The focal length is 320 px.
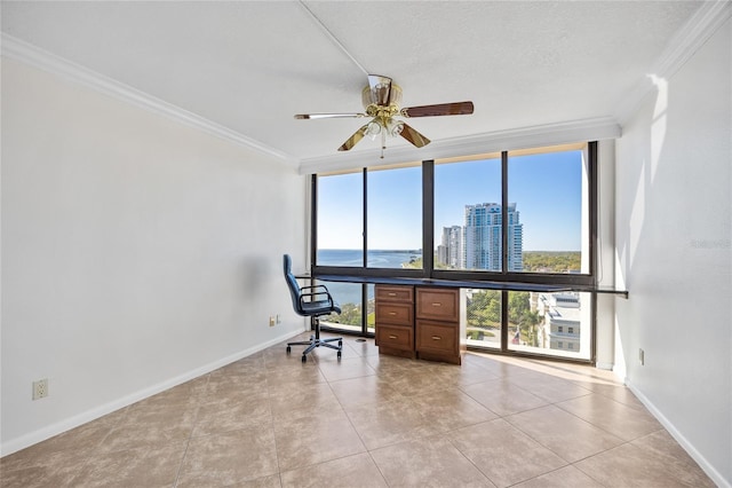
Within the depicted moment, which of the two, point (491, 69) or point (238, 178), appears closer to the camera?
point (491, 69)

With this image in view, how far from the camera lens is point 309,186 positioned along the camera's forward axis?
5.04 meters

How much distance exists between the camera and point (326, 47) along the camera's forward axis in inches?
80.4

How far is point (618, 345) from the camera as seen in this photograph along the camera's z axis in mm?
3197

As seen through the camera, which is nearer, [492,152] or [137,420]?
[137,420]

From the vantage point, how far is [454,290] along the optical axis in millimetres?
3588

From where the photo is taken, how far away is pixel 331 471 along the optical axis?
1852 mm

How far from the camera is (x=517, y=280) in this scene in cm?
374

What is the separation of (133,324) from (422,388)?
8.44 feet

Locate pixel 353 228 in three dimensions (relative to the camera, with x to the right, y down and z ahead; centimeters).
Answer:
(-18, -23, 480)

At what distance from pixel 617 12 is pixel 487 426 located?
2.67 meters

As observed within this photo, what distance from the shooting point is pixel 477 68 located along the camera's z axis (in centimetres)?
228

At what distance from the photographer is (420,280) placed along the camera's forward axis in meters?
4.14

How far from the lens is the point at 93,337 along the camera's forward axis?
7.95ft

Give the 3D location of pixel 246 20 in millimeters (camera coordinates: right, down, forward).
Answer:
(-672, -1257, 1805)

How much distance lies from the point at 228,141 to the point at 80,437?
286 centimetres

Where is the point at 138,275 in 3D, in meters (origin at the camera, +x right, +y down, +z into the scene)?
(-1.93, 0.27, 2.72)

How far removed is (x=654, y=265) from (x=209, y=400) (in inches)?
147

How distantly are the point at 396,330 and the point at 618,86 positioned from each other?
10.2 ft

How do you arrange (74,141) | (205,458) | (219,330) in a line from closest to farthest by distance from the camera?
(205,458) → (74,141) → (219,330)

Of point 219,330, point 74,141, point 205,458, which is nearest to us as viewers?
point 205,458

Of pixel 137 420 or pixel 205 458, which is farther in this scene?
pixel 137 420

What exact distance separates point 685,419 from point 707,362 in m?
0.49
